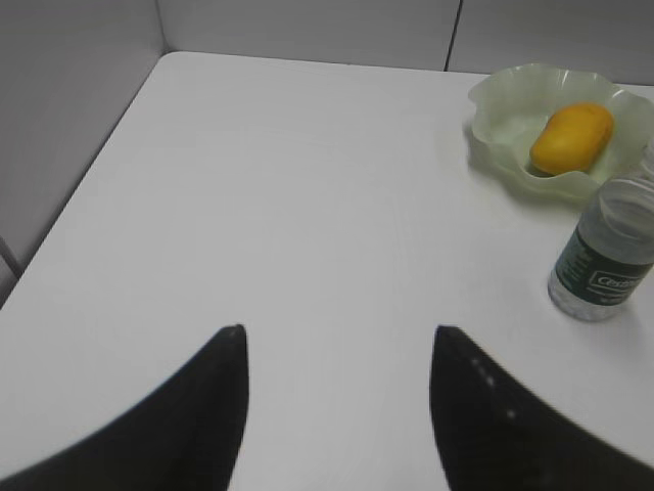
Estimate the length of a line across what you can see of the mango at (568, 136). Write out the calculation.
True size ≈ 6.3 cm
Edges: (546, 123), (598, 155)
Size in the image = √((598 − 546)² + (155 − 123)²) = 61 px
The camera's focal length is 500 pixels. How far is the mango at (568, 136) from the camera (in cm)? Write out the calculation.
Depth = focal length × true size / size in the image = 500 × 6.3 / 61 = 51.6 cm
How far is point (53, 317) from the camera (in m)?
0.41
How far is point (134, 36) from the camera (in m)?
0.62
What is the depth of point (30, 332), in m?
0.40
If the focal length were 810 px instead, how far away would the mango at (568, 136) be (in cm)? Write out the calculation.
Depth = focal length × true size / size in the image = 810 × 6.3 / 61 = 83.7 cm
